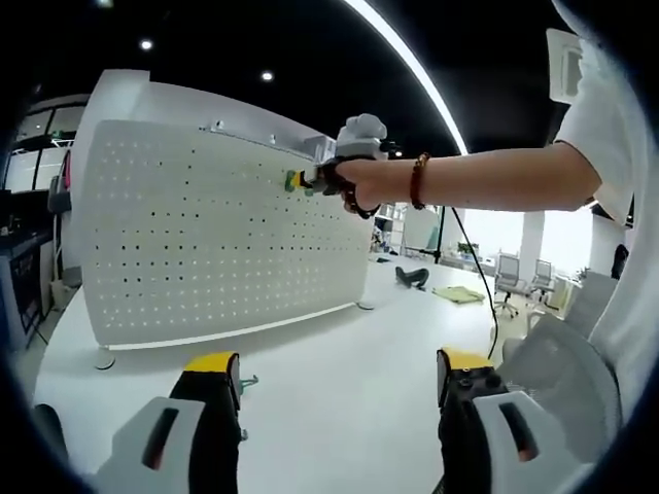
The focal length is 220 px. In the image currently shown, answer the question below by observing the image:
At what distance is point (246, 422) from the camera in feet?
0.62

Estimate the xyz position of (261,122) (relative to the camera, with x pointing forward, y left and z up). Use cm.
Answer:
(259.5, 104.9, 184.7)

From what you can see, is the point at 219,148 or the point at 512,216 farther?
the point at 512,216

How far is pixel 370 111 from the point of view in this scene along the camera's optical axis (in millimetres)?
2997

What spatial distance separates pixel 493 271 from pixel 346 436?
12.073ft

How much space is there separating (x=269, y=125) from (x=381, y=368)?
3305 mm

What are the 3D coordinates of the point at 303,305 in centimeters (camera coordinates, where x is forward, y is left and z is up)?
(51.4, 7.5, -12.9)

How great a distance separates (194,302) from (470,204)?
0.43 metres

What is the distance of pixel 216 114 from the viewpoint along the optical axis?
208.6 cm

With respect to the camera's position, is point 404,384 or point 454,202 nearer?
point 454,202

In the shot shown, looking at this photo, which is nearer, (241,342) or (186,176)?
(186,176)

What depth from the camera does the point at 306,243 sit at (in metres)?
0.48

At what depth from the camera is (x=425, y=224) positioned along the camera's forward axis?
5069 millimetres

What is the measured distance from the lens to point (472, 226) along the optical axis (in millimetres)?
4632

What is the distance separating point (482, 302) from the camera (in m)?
0.81

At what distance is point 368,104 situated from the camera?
9.222ft

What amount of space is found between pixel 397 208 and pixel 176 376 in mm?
5010
